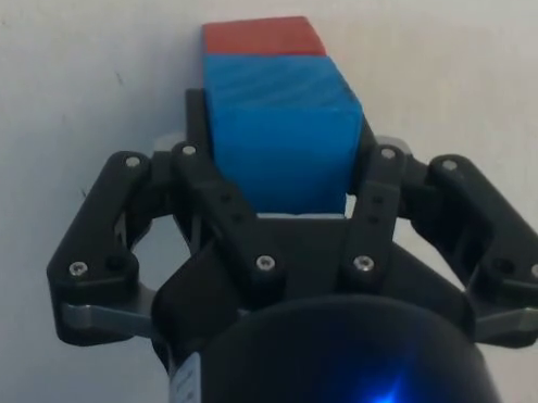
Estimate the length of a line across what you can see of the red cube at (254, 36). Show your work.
Real size ≈ 4.9 cm
Endpoints: (203, 38), (316, 35)
Size in pixels = √((316 - 203)² + (38 - 35)²) = 113 px
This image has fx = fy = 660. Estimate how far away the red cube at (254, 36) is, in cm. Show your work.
Distance = focal length × real size / size in pixels = 660 × 4.9 / 113 = 28.6 cm
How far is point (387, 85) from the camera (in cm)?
33.2
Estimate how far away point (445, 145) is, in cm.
35.0
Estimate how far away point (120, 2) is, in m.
0.309
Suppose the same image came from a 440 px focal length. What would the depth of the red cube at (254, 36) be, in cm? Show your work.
Distance = focal length × real size / size in pixels = 440 × 4.9 / 113 = 19.1 cm
